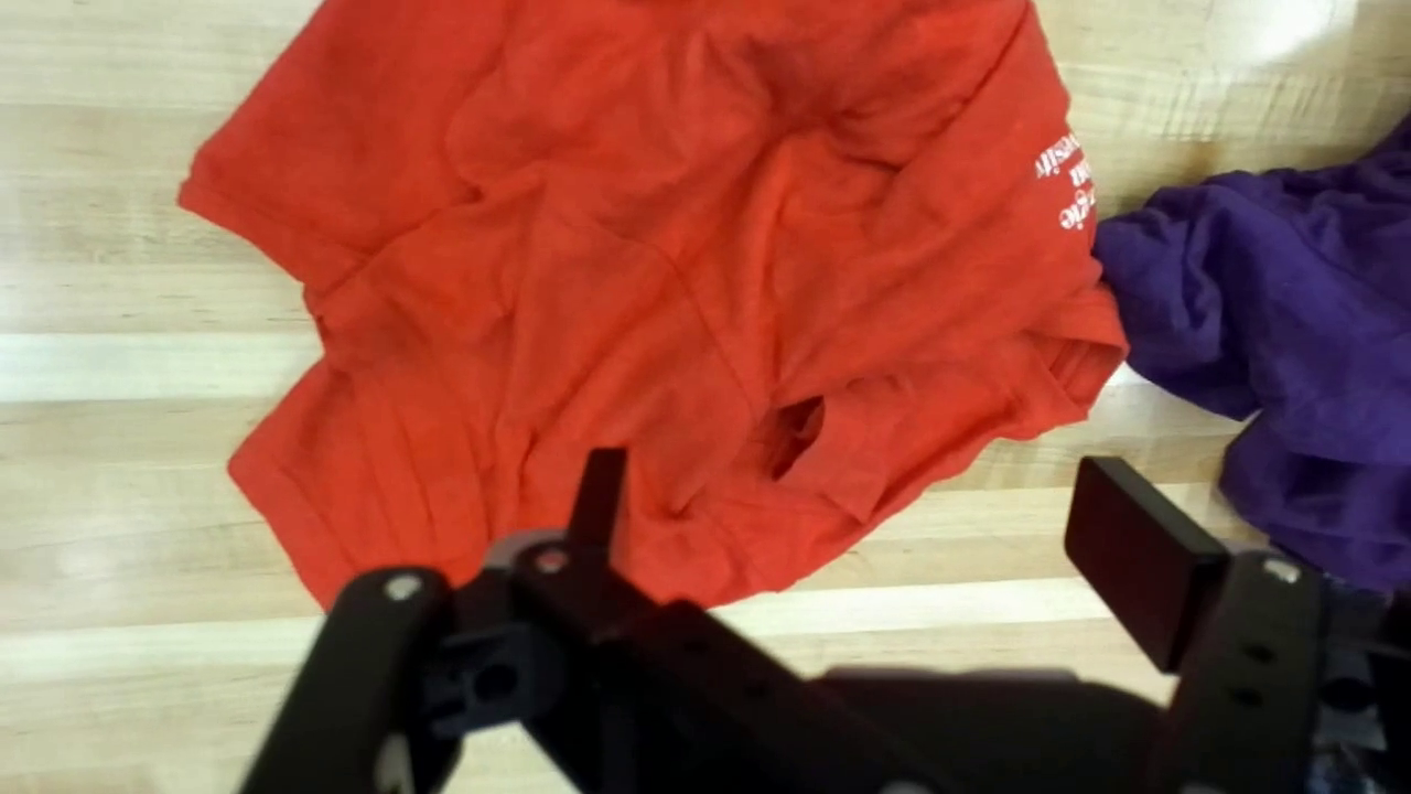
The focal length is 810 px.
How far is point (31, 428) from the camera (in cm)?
30.5
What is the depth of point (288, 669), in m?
0.36
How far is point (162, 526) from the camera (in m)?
0.33
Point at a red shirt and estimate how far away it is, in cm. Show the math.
Pixel: (685, 288)
Opposite edges: (306, 304), (1113, 302)
Apparent span = √((1113 - 306)² + (304 - 302)²) = 807 px
Real span ≈ 30.0 cm
Distance from the camera = focal length × real span / apparent span = 810 × 30.0 / 807 = 30.1 cm
